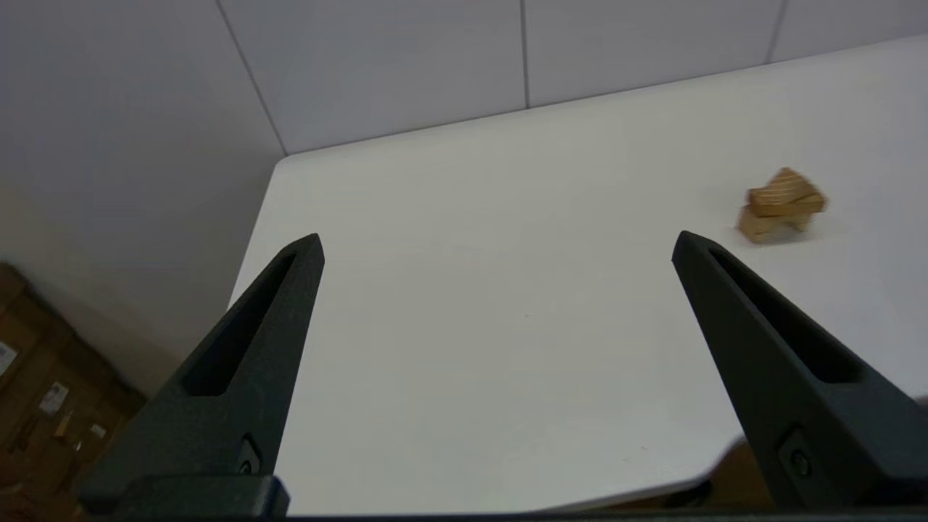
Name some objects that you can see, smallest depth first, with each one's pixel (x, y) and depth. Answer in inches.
- wooden block: [814, 203]; 17.4 in
- wooden block: [787, 185]; 17.9 in
- wooden block: [756, 228]; 18.2 in
- brown cardboard box: [11, 284]; 34.2 in
- brown cardboard box: [25, 322]; 35.2 in

